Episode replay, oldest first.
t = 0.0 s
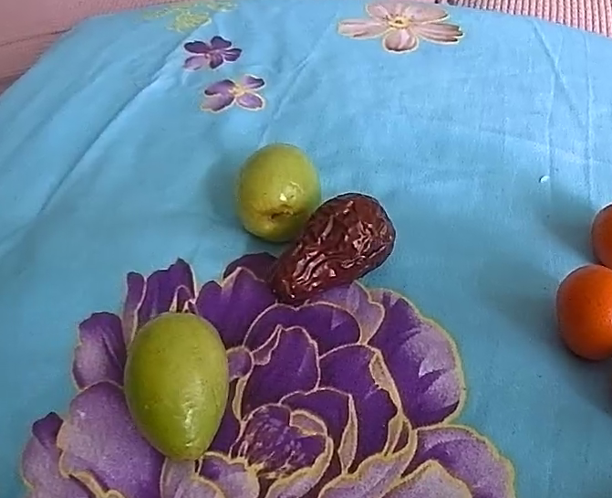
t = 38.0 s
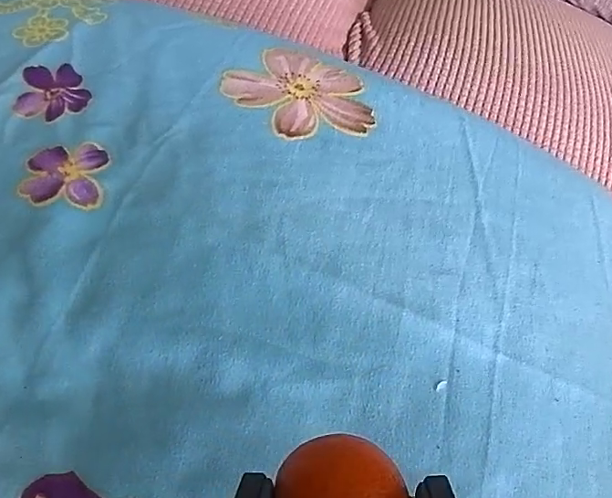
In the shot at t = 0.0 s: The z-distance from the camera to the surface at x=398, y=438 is 7 in.
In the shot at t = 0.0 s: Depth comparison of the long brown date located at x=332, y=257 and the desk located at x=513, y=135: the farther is the desk.
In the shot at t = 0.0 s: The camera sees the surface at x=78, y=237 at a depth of 10 in.
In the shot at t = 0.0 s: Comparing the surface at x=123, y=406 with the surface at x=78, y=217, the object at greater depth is the surface at x=78, y=217.
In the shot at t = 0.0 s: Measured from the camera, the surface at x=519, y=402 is 7 in away.
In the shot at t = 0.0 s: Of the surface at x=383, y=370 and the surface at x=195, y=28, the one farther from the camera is the surface at x=195, y=28.
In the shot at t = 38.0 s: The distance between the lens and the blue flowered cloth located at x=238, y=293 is 9 in.
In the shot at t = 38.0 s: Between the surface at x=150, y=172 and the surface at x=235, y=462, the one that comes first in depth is the surface at x=235, y=462.
